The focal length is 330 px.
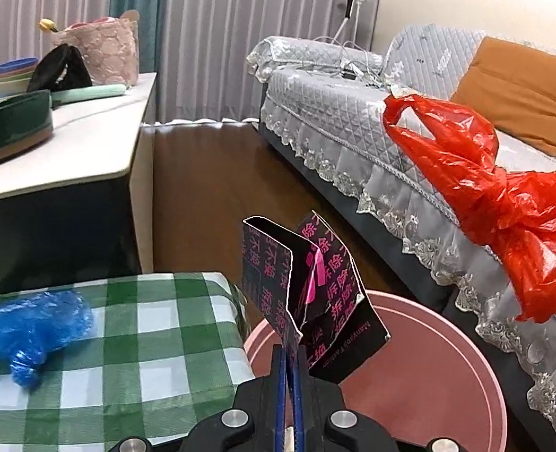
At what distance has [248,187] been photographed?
1248 mm

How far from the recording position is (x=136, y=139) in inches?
11.77

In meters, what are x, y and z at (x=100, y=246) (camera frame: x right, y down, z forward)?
(-0.151, 0.013, 0.247)

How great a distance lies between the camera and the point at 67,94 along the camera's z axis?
0.522 metres

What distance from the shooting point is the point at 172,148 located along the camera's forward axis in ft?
5.282

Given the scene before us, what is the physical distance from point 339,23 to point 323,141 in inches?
57.02

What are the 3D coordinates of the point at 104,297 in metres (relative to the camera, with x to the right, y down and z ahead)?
(-0.145, 0.055, 0.240)

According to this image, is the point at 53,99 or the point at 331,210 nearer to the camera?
the point at 53,99

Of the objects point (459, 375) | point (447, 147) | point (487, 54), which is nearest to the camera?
point (447, 147)

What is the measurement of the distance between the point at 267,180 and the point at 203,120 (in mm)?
1041

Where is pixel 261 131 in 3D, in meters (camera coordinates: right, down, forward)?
(-0.086, -0.493, 1.663)

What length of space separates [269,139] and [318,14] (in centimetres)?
112.2

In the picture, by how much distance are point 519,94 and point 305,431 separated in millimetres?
1207

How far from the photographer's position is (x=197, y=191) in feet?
3.880

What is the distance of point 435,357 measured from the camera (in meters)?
0.307

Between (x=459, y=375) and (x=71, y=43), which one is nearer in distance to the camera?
(x=459, y=375)

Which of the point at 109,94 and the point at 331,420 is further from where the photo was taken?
the point at 109,94

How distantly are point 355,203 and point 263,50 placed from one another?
1061 mm

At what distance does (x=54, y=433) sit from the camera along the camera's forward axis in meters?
0.135

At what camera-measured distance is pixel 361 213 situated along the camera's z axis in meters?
0.853

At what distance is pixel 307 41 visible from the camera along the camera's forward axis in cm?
149.5

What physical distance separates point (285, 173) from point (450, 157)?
1262 mm

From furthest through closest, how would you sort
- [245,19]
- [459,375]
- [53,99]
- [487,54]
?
1. [245,19]
2. [487,54]
3. [53,99]
4. [459,375]
